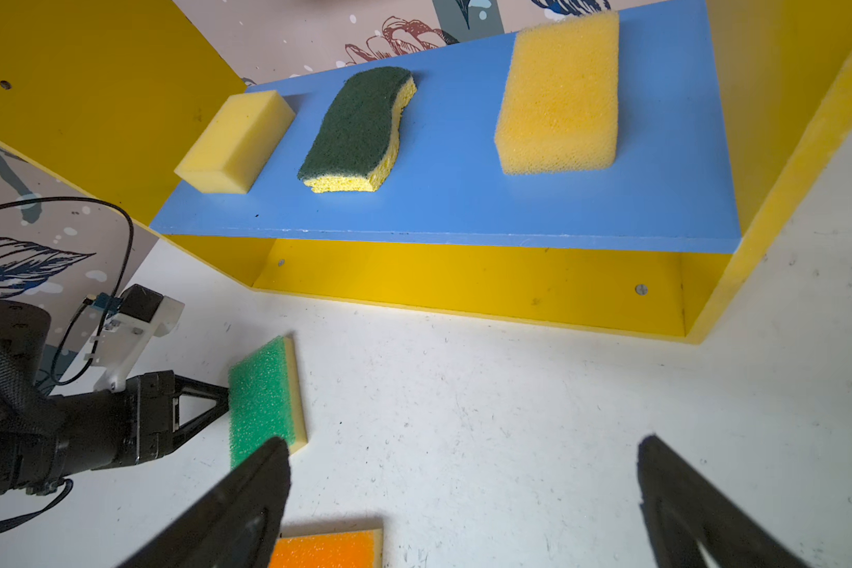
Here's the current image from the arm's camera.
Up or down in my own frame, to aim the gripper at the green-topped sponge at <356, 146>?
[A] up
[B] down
[A]
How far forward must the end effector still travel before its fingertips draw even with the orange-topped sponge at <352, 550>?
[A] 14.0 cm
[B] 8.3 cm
[B]
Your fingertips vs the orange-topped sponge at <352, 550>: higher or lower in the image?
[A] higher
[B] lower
[A]
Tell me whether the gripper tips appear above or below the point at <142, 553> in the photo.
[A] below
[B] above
[B]
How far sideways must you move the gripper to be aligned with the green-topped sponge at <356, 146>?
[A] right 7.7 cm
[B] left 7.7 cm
[B]
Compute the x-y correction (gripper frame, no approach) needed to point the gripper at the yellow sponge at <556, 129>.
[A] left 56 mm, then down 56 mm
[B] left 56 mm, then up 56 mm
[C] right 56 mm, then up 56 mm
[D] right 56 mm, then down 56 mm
[C]
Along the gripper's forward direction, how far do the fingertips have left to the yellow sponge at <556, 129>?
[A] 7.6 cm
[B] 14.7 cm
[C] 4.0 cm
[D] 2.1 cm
[B]
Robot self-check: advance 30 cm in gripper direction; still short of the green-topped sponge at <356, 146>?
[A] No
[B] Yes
[A]
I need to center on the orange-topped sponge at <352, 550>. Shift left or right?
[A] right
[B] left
[B]
